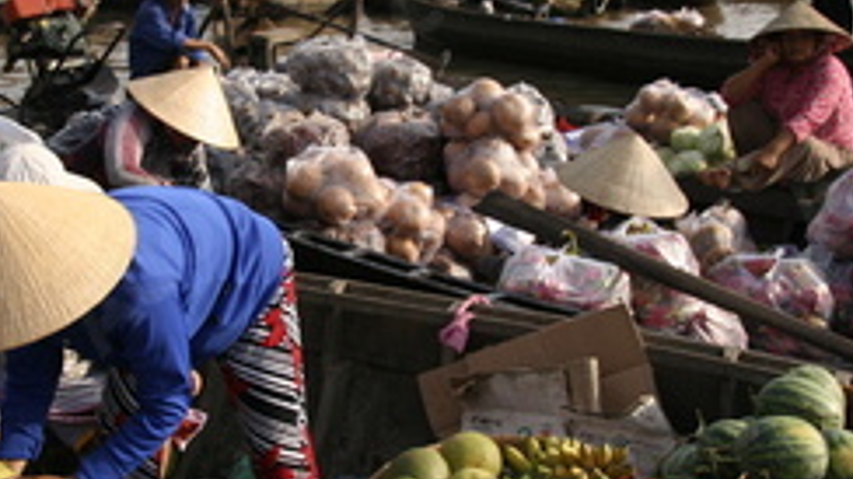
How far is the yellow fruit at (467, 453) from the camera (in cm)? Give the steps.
Endpoints: (439, 448), (502, 455)
Actual span: about 16.6 cm
Span in the image = sqrt((502 - 439)^2 + (455 - 448)^2) = 63 px
Focal length: about 1160 px
Depth = focal length * actual span / span in the image = 1160 * 16.6 / 63 = 305.7 cm
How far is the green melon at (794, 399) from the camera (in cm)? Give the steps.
Endpoints: (753, 396), (847, 417)
Actual span: about 25.8 cm
Span in the image = sqrt((847 - 753)^2 + (417 - 396)^2) = 96 px
Depth = focal length * actual span / span in the image = 1160 * 25.8 / 96 = 311.8 cm
